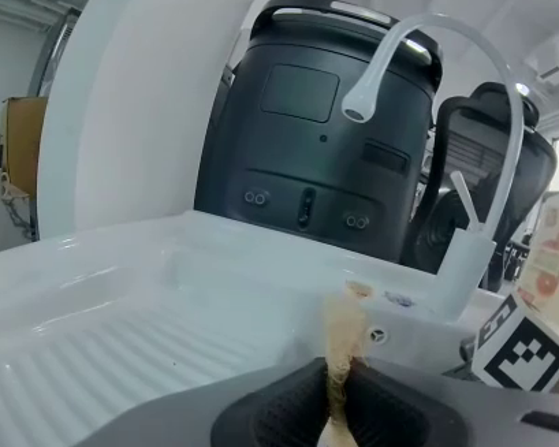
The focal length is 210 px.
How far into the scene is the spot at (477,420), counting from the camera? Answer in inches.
0.9 inches
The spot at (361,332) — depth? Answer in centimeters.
8.3 centimeters
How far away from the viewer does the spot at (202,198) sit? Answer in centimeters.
51.4 centimeters
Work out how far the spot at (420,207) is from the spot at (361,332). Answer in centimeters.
71.0 centimeters
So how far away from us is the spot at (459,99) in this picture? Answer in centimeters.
45.5 centimeters
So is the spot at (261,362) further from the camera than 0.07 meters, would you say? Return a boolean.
True
